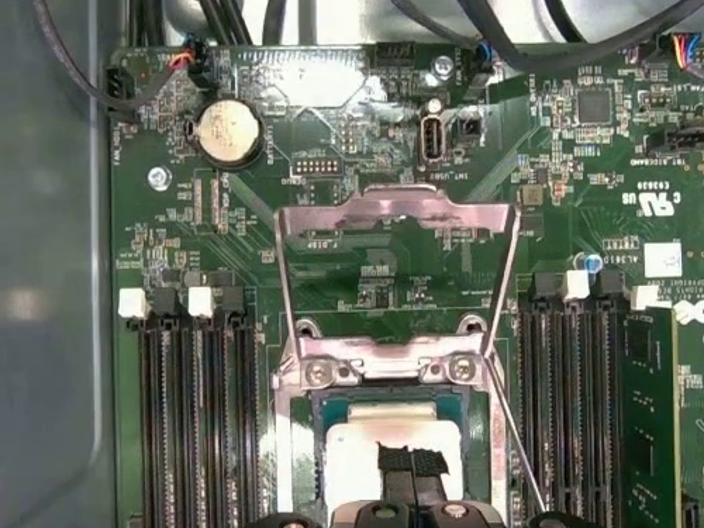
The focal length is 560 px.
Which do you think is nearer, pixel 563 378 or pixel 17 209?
pixel 17 209

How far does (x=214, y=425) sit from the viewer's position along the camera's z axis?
0.610 feet

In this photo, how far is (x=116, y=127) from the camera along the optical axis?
0.189 metres

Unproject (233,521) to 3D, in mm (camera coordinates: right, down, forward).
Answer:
(-39, 85, 186)

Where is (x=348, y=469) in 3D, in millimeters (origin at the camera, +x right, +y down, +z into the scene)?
(-1, 66, 178)

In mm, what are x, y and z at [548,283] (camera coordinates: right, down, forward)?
(60, 6, 168)

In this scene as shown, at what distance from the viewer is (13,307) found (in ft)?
0.460

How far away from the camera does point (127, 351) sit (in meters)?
0.186

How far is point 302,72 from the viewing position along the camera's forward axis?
0.189m

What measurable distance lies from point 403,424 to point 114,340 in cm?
9.8

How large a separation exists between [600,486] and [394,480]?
0.095 meters

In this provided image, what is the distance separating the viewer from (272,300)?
0.188 m

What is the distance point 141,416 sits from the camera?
185mm

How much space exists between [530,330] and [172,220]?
125mm

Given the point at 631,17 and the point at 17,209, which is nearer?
the point at 17,209

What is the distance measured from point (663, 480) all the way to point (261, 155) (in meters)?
0.161

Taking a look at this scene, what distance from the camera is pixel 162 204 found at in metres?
0.189

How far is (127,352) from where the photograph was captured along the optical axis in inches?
7.31

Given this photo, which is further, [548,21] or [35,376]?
[548,21]

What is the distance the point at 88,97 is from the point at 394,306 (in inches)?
4.71

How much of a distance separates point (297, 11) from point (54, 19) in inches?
3.21
